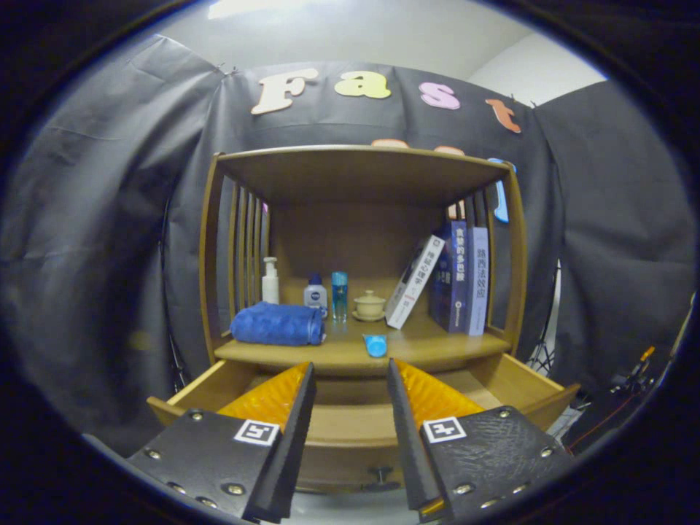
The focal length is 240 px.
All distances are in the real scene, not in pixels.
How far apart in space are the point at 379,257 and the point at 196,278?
586 mm

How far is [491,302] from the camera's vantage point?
435mm

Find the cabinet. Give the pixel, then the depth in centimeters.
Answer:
(359, 255), 69.3 centimeters

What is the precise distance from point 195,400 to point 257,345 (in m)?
0.177

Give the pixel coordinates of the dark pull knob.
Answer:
[381,477]

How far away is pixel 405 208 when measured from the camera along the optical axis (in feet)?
2.297

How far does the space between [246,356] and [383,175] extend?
477 mm

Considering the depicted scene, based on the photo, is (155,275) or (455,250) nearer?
(455,250)

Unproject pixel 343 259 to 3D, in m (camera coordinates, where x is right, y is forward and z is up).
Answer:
(-0.020, 0.690, 0.011)

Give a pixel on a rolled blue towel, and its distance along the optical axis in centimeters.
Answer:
(278, 324), 39.5 centimeters

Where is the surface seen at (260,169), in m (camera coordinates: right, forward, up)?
(-0.177, 0.419, 0.213)

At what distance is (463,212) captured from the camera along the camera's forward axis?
610mm

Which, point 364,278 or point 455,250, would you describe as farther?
point 364,278

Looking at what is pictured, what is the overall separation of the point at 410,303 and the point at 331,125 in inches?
30.35

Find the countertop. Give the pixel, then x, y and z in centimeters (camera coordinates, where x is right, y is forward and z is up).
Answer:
(348, 355), at (-0.2, 36.2, -17.3)

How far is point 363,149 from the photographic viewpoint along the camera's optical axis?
367mm

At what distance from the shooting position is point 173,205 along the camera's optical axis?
0.629m

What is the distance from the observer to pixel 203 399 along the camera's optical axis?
0.238 metres

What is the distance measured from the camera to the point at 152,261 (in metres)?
0.577

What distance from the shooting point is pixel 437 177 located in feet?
1.535

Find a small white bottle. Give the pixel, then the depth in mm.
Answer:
(316, 294), 615 mm

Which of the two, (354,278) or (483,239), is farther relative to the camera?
(354,278)

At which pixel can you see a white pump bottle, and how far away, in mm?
(270,281), 578 mm
